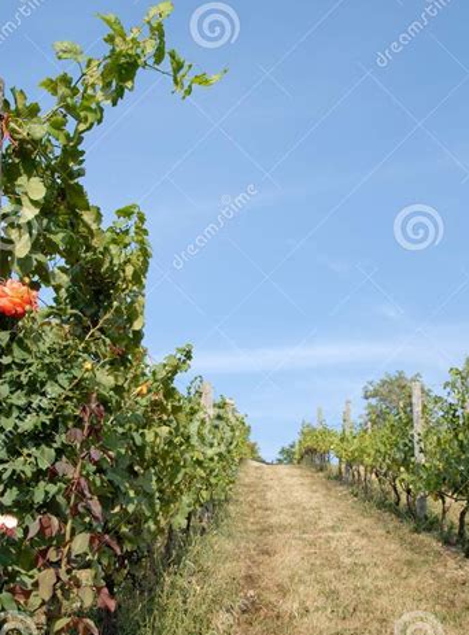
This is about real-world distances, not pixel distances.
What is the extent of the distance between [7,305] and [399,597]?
4937 mm

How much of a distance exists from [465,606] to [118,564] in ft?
10.5

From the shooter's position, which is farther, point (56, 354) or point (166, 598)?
point (166, 598)

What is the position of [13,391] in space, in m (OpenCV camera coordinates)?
(-0.84, 0.28, 2.76)

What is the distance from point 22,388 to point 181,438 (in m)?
3.68

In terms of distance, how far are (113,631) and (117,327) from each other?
6.64 feet

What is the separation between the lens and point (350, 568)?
24.3 feet

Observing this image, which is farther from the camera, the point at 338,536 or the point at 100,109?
the point at 338,536

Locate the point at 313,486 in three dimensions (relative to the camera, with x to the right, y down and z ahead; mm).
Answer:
(2089, 4473, 19037)

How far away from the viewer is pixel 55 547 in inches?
107

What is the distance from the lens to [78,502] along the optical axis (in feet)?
9.24

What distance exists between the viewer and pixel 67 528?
271cm

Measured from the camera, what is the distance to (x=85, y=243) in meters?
4.14

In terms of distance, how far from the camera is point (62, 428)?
109 inches

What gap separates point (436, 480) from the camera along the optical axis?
9681 millimetres

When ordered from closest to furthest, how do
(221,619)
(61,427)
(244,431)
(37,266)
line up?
(61,427)
(37,266)
(221,619)
(244,431)

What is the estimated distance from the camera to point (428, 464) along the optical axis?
10.6 meters

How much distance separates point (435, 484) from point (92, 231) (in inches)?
283

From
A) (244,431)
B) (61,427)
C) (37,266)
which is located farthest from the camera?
(244,431)

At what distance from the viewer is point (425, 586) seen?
22.3ft

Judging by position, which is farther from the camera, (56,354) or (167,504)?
(167,504)

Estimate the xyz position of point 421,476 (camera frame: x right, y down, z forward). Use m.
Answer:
(2.80, 2.38, 10.76)

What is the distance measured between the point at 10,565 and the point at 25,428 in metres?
0.49
